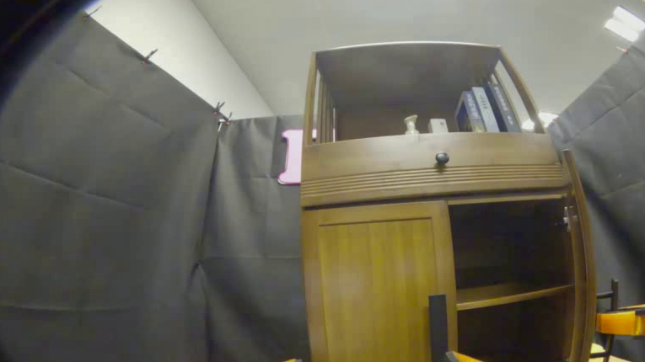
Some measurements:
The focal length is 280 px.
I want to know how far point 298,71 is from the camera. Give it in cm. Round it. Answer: 205 cm
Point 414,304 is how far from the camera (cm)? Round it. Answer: 41 cm
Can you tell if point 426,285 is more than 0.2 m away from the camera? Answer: yes
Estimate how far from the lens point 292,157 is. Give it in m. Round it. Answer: 1.20 m
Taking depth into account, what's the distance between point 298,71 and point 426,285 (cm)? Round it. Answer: 209 cm
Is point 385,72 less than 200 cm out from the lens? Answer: yes
